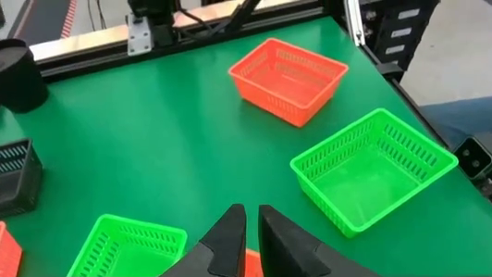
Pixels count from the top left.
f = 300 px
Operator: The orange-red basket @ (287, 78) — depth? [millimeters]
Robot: About 544mm.
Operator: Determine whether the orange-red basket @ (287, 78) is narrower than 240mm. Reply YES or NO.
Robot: YES
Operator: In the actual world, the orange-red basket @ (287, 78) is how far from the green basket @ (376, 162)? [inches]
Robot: The distance is about 8.9in.
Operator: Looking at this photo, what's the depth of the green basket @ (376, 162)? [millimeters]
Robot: 414mm, roughly.
